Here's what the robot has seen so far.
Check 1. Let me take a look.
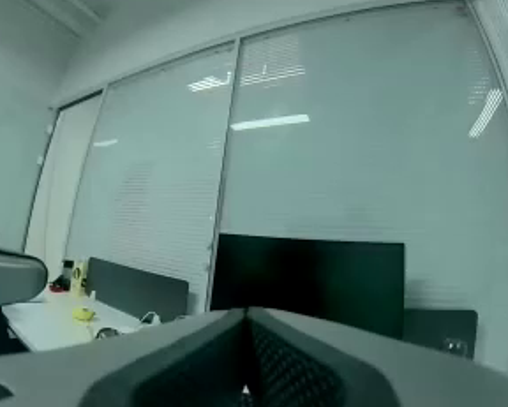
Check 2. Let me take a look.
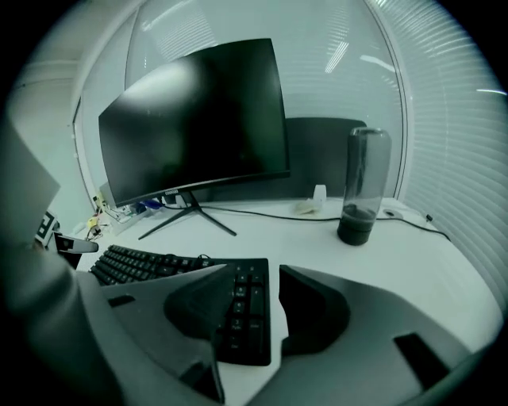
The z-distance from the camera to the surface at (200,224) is 0.32 m.
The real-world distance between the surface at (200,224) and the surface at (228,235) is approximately 0.11 m.
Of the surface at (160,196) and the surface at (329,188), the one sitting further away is the surface at (329,188).
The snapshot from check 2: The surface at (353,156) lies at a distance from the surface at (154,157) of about 0.43 m.
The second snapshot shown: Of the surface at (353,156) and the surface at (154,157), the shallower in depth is the surface at (353,156).
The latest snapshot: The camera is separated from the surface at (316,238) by 0.23 m.
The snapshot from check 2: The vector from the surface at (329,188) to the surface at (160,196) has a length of 0.50 m.
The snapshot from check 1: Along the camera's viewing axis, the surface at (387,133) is 0.94 m out.
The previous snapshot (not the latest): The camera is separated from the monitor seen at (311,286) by 0.80 m.
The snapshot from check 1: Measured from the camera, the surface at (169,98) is 1.54 m away.
